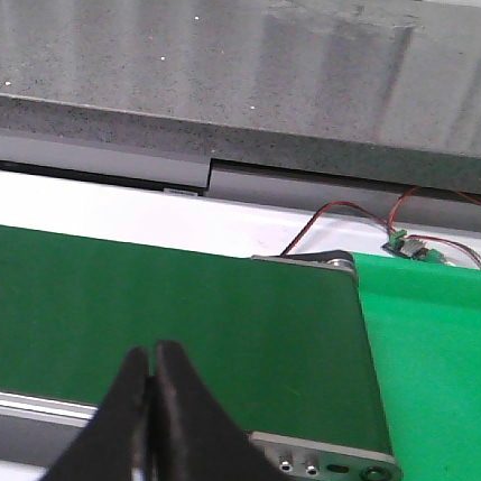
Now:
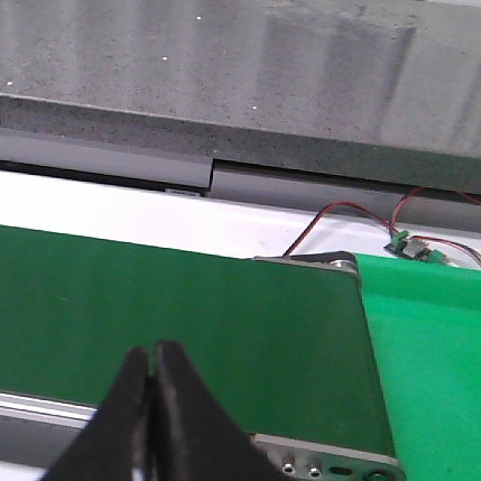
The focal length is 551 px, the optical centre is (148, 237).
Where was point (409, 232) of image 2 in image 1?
[407, 231]
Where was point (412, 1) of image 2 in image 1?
[410, 1]
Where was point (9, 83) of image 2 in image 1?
[7, 83]
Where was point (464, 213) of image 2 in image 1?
[462, 212]
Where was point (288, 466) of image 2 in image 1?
[285, 464]
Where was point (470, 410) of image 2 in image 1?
[467, 409]
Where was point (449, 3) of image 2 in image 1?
[446, 3]
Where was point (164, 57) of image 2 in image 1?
[162, 57]
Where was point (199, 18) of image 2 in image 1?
[197, 18]
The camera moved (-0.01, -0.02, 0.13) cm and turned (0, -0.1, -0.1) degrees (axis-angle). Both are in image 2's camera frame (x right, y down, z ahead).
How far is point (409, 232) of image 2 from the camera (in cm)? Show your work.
Match in image 1: (407, 231)
Lens distortion: small
Without the rotation = (407, 231) rotated by (0, 0.1, 0.1) degrees = (408, 231)
Disparity in x = 408 - 409 = -1 px, too small to triangulate
Depth by eye ~ 57.6 cm
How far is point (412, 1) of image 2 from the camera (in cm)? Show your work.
Match in image 1: (410, 1)
Lens distortion: small
Without the rotation = (410, 1) rotated by (0, 0.1, 0.1) degrees = (412, 1)
Disparity in x = 412 - 412 = 0 px, too small to triangulate
Depth by eye ~ 99.5 cm
